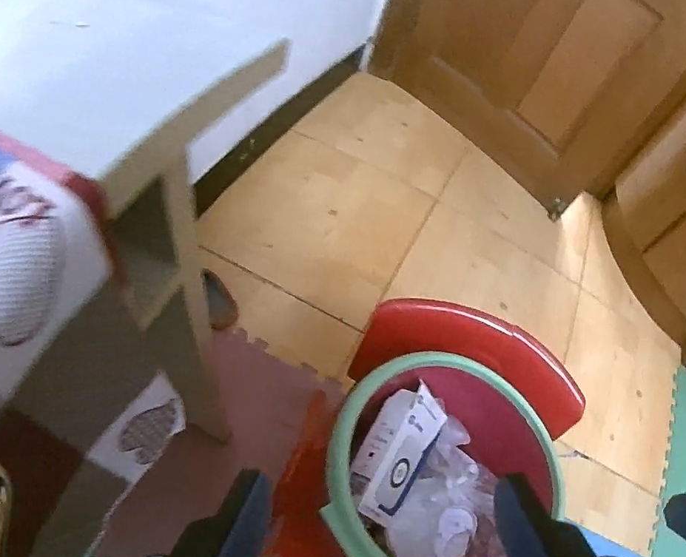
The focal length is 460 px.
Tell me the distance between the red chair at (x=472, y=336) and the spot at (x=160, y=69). 409 millimeters.
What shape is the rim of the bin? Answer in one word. Round
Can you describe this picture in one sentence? A bin with a pale green rim holds a white box and clear plastic in front of a red piece of furniture, with a light table on the left, a tan tiled floor and wooden doors behind.
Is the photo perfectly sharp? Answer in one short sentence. No, it looks somewhat soft and blurry.
